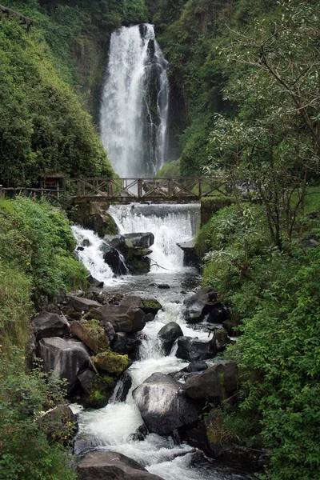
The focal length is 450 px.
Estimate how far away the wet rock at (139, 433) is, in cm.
790.6
